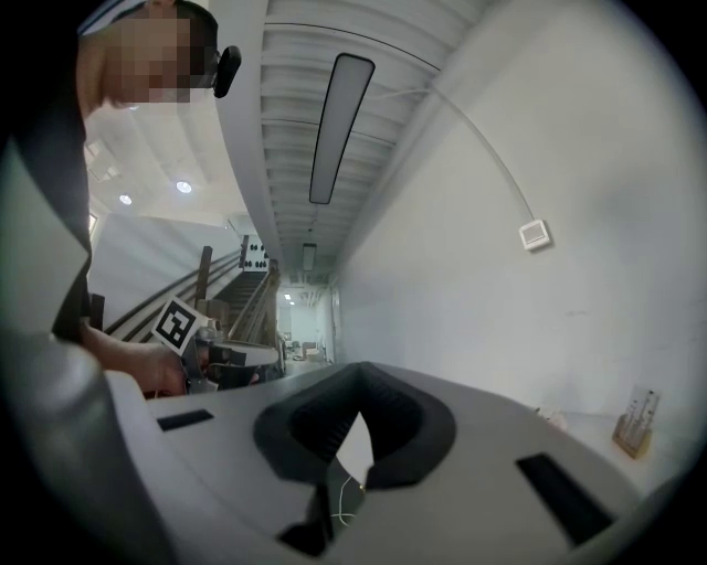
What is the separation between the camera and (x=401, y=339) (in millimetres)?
1199

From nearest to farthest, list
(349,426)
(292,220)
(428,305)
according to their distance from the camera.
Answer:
(349,426), (428,305), (292,220)

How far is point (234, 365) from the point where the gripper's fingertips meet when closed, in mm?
209

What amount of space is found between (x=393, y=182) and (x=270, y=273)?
2.40 m

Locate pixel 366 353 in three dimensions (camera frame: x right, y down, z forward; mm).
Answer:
(73, 880, 1887)

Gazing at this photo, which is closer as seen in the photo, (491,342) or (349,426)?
(349,426)

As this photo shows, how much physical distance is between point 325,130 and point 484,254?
1.11 meters

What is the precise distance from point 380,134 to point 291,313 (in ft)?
16.54

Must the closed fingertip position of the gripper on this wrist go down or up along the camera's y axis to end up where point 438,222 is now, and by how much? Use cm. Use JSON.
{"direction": "up", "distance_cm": 37.9}

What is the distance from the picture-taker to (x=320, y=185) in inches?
50.01

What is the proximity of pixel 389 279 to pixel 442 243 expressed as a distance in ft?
2.09

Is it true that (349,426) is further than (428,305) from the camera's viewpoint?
No

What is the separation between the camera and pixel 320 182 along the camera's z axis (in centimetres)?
123.4

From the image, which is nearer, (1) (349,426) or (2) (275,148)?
(1) (349,426)

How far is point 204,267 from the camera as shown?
251.2 centimetres

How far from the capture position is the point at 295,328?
4.86 m

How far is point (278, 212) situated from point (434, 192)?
1.99 m

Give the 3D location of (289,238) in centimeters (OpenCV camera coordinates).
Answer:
(-123.3, -72.8, 274.9)

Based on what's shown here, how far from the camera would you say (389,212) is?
1.40m

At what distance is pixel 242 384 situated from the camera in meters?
0.22

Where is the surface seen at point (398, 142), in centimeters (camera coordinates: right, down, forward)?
(33.3, -120.4, 119.3)

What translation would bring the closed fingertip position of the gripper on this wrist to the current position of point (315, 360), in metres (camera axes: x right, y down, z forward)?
(-1.359, 2.402, 4.592)

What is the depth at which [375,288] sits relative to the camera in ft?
5.52

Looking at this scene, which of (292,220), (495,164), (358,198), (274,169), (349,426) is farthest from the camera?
(292,220)

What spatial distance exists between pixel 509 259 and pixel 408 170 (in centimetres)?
98.5

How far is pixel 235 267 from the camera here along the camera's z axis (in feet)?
13.53

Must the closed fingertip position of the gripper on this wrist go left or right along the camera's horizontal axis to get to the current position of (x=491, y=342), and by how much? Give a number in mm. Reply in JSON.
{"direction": "right", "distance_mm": 540}
